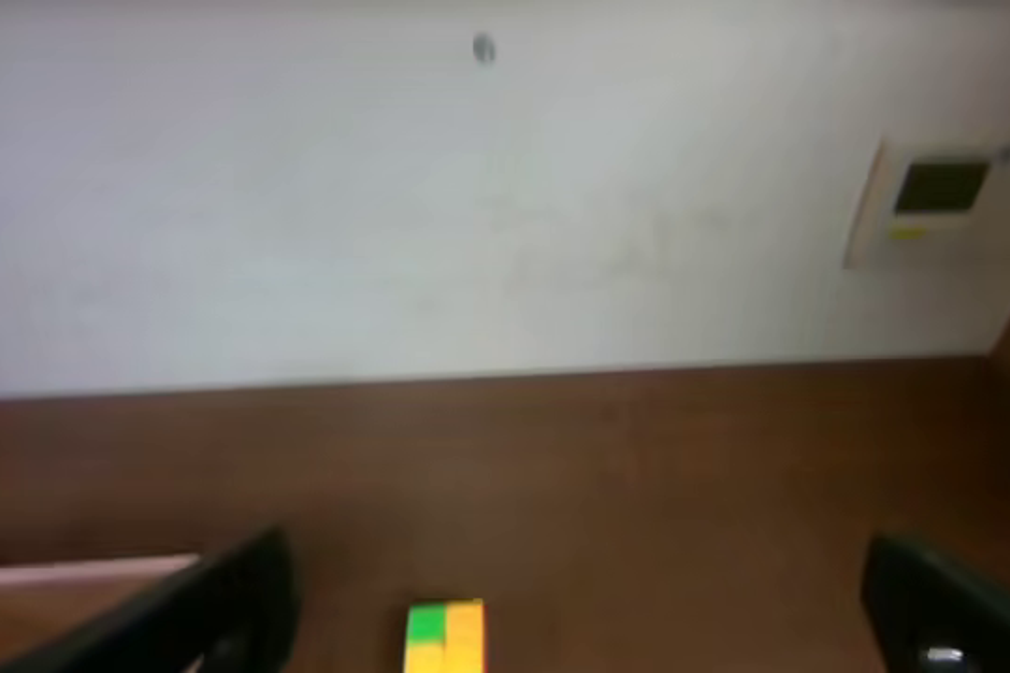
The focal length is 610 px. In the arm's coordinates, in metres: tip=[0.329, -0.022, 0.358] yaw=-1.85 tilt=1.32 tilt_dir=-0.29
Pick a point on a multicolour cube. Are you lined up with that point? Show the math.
Multicolour cube: at (446, 629)
Where the gripper would land if lowered vertically: below the image
Error right in the image ≈ -0.085 m
Error up in the image ≈ 0.137 m
Image right, in the arm's axes = (cos(yaw), sin(yaw)) = (cos(-1.85), sin(-1.85)) = (-0.276, -0.961)
Image up, in the arm's axes = (-sin(yaw), cos(yaw)) = (0.961, -0.276)
Move = error right · image right + error up · image up = -0.085 · (-0.276, -0.961) + 0.137 · (0.961, -0.276) = (0.155, 0.044) m
New position = tip + move = (0.329, -0.022) + (0.155, 0.044) = (0.484, 0.022) m
Length of the move = √(0.155² + 0.044²) = 0.161 m
Lined up (within 0.02 m)? 0.161 ≥ 0.02, so no
